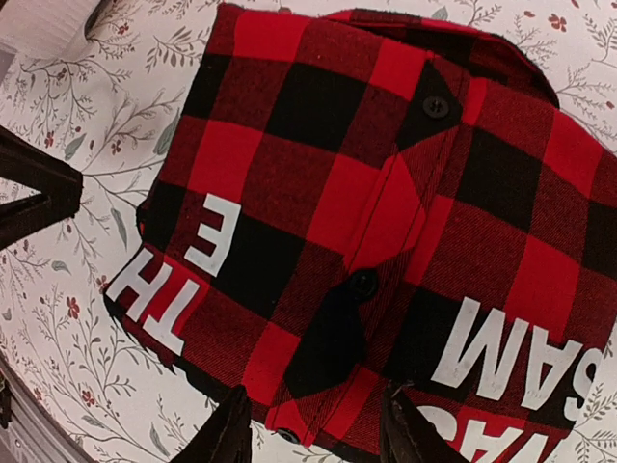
Work out how far the surface at (332, 449) is from the camera's viewpoint. Give it in mm.
126
How far would I have to move to get from the surface at (101, 124) to the surface at (153, 134) in a straight line? Give it in mm.
65
Is the surface at (504, 191) more distant from the camera than 200 millimetres?
Nope.
Can you tell if the surface at (153, 134) is closer to the camera than the surface at (349, 326)?
Nope.
How far is it from the surface at (504, 191) over to the surface at (332, 449)? Give it in mm.
137
